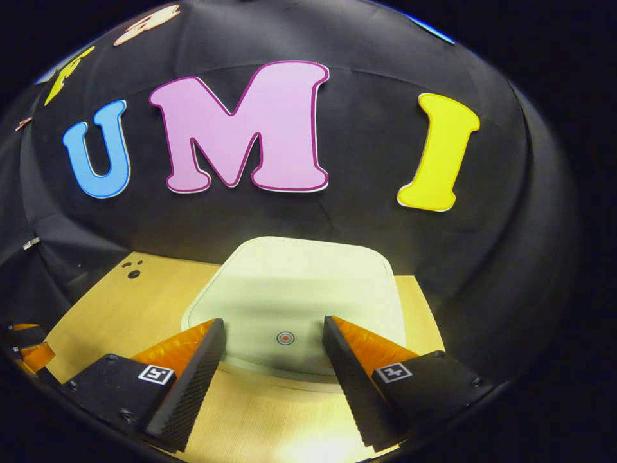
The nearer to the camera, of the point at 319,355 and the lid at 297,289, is the point at 319,355.
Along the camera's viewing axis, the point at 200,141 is 32.3 cm out.
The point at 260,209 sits 43.6 cm from the camera.
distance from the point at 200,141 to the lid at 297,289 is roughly 35.1 cm
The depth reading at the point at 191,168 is 35.9 cm.
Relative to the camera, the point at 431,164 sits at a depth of 34.3 cm.
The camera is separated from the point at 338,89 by 27.0 cm.
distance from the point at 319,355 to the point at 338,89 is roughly 41.0 cm
